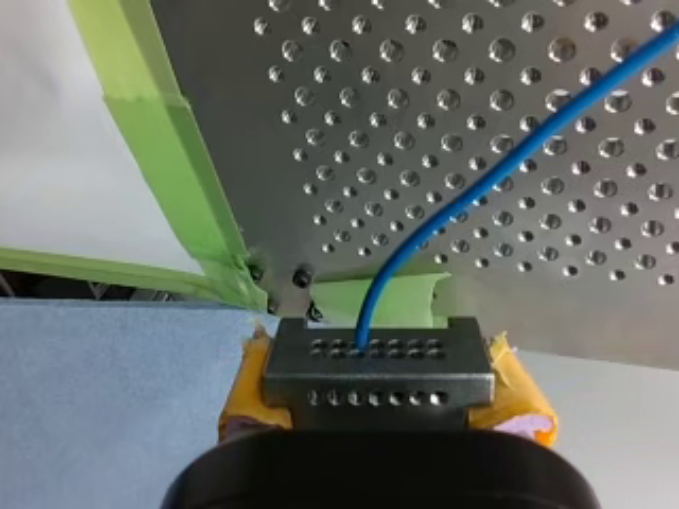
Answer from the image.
Query: The spot at (321, 321) or the spot at (580, 45), which one's closer?
[A] the spot at (321, 321)
[B] the spot at (580, 45)
Result: B
Query: Guess how far the spot at (573, 418) is from the lens.
[A] 145.1 centimetres
[B] 40.1 centimetres
[C] 276.1 centimetres
[D] 76.2 centimetres
Result: B
Query: Which one is more distant from the lens: the spot at (593, 355) or the spot at (637, 285)?
[A] the spot at (593, 355)
[B] the spot at (637, 285)
Result: A
Query: How far into the scene is the spot at (160, 134), counting from the camera?
[A] 31.7 centimetres
[B] 19.2 centimetres
[C] 11.7 centimetres
Result: A
Query: Using depth, how far is the spot at (160, 134) from the spot at (149, 450)?
[A] 32.4 centimetres
[B] 46.8 centimetres
Result: A
